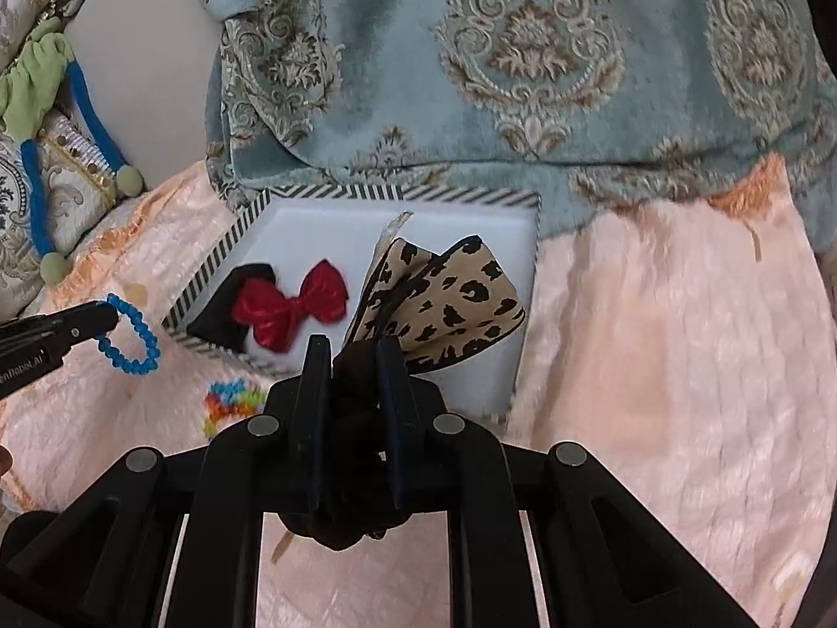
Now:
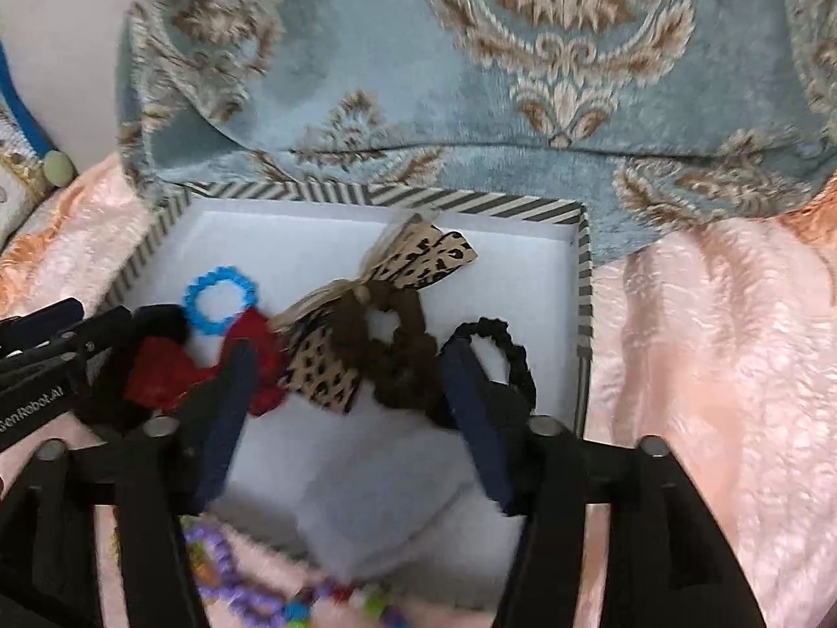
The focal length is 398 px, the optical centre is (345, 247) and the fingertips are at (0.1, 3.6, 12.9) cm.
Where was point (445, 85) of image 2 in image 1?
[452, 121]
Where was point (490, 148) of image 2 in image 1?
[483, 163]
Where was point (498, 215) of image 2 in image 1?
[486, 203]
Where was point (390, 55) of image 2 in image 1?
[415, 100]
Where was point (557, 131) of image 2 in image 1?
[527, 149]
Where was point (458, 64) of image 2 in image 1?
[460, 106]
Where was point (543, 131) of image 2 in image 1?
[518, 150]
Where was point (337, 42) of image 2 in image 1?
[379, 90]
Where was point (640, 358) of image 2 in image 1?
[581, 287]
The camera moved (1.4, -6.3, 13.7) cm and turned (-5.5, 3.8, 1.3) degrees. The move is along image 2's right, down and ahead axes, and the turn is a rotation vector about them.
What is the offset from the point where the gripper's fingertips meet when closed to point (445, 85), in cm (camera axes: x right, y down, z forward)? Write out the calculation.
In image 1: (452, 121)
Lens distortion: too large to triangulate
Depth ≈ 27.8 cm
Right of the camera ≈ 7.6 cm
Down from the camera ≈ -12.3 cm
From the fingertips = (right, down, depth) − fingertips = (7.6, -12.3, 27.8) − (0.1, 3.6, 12.9) = (7.5, -15.9, 14.9) cm
Is that point where the fingertips would close? no
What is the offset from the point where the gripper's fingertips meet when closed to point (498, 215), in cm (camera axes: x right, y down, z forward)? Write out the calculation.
In image 1: (486, 203)
Lens distortion: small
Without the rotation = (486, 203) rotated by (5.5, -3.8, -1.3) degrees = (457, 162)
Shift in y = 162 − 215 = -53 px
Pixels from centre = 162 − 247 = -85 px
Depth = (focal length × move down − pixels from centre × move ahead) / shift = (398 × (-6.3) − (-85) × 13.7) / (-53) = (-2507.4 − (-1164.5)) / (-53) = -1342.9 / (-53) = 25.3 cm
Right of the camera ≈ 10.3 cm
Down from the camera ≈ -2.2 cm
From the fingertips = (right, down, depth) − fingertips = (10.3, -2.2, 25.3) − (0.1, 3.6, 12.9) = (10.2, -5.8, 12.4) cm
Is that point where the fingertips would close? no
